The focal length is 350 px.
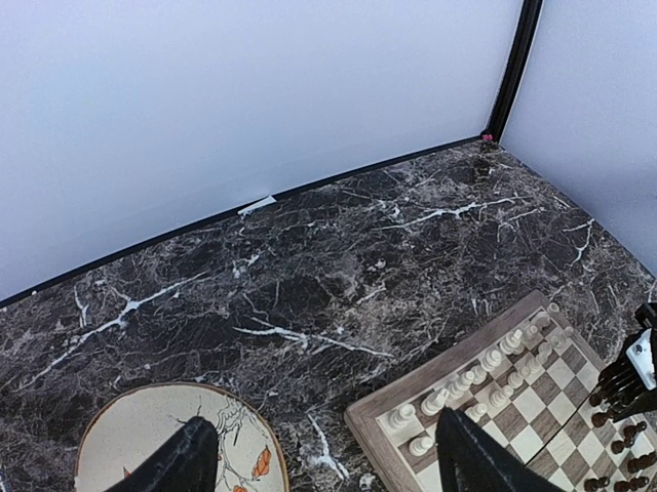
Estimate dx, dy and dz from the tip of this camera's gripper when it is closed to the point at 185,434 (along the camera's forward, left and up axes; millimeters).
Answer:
(-16, 37, 7)

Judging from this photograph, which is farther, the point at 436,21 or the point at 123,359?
the point at 436,21

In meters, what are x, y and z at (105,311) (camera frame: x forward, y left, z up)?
(0.367, 0.258, -0.077)

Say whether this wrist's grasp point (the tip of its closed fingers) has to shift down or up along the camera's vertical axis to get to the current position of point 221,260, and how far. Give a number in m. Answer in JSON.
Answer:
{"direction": "up", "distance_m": 0.037}

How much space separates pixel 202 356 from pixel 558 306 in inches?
17.73

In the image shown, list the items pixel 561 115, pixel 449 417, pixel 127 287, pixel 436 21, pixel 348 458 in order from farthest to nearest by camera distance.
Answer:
pixel 561 115 → pixel 436 21 → pixel 127 287 → pixel 348 458 → pixel 449 417

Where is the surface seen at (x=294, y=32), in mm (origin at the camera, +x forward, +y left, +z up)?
(384, 32, 269)

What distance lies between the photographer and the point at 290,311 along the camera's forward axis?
38.7 centimetres

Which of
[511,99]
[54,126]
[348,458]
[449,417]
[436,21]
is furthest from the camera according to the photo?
[511,99]

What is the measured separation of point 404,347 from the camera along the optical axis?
1.177ft

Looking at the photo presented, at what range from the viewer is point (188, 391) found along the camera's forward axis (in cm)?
29.2

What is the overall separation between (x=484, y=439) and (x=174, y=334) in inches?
13.81

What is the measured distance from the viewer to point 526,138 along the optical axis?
68.9 cm

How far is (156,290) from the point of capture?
393 mm

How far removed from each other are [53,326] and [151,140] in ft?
0.862

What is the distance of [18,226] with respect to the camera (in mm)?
338

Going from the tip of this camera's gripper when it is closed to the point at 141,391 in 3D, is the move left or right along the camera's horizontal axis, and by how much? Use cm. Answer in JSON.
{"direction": "left", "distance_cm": 17.1}

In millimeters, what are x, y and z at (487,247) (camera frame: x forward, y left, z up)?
(466, -240, 0)

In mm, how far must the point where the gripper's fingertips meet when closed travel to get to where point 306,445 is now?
231

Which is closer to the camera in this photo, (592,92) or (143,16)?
(143,16)

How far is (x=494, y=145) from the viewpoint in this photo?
2.242 ft

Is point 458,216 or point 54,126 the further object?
point 458,216

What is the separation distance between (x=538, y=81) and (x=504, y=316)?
563 millimetres

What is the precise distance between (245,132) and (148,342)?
0.960ft

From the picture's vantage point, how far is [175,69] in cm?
34.3

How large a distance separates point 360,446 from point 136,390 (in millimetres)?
216

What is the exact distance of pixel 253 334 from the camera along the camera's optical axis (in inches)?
14.28
